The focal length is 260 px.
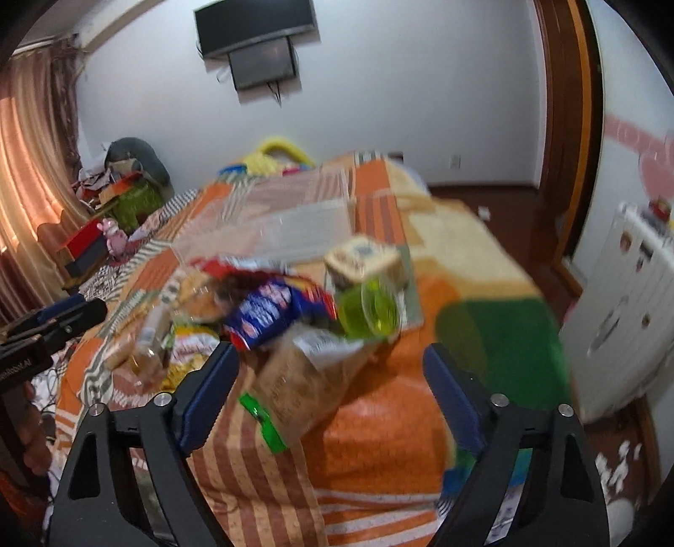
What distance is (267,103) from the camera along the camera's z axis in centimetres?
135.8

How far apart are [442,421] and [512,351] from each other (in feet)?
0.272

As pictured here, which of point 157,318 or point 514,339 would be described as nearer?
point 514,339

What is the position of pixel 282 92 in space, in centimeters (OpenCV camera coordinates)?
(-29.9, -117.7, 131.7)

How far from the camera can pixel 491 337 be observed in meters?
0.181

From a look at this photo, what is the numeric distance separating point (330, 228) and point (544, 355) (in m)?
0.268

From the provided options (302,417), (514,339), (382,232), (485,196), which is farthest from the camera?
(485,196)

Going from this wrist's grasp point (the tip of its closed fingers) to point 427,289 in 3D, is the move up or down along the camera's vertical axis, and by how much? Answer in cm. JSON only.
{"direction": "up", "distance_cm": 2.6}

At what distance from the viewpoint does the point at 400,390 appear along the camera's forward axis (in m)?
0.172

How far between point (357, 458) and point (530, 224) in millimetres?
1826

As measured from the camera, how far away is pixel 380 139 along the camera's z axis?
1538 mm

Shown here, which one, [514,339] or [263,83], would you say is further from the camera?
[263,83]

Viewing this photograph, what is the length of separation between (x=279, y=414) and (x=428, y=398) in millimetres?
102

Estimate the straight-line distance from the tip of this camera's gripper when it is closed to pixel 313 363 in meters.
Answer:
0.033

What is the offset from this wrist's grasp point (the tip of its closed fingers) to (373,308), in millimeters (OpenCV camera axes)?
(32, -14, 66)

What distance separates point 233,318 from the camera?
22.8 cm

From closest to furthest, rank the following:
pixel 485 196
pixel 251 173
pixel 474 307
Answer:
pixel 474 307
pixel 251 173
pixel 485 196

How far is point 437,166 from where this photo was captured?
1.648m

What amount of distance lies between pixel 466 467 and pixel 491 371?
0.075 metres

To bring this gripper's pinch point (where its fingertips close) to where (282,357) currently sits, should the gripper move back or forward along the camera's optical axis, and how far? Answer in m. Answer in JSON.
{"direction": "forward", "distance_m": 0.032}

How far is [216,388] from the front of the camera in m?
0.083

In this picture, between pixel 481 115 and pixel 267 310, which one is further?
pixel 481 115

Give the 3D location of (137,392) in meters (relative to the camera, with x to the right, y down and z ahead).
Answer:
(-0.225, 0.133, 0.222)

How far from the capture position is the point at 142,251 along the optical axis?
0.636 m

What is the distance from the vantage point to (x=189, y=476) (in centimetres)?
4.3

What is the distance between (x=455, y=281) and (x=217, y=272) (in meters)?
0.227

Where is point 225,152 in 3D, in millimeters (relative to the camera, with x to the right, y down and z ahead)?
(-723, -879, 1553)
